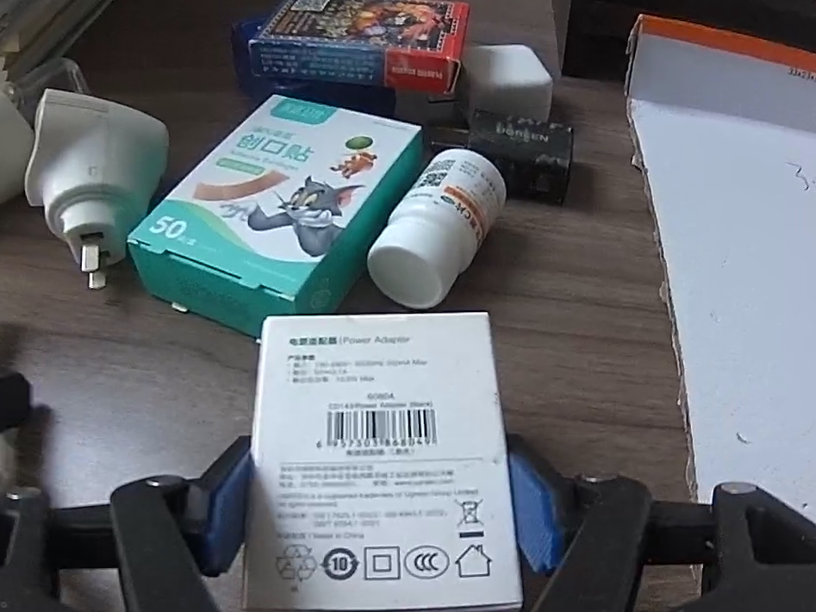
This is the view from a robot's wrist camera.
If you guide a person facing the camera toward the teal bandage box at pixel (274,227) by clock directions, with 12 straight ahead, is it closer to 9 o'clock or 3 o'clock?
3 o'clock

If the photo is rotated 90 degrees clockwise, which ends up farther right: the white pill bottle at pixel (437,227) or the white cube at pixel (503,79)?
the white cube

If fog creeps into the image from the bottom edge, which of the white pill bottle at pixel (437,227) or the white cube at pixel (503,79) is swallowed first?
the white pill bottle

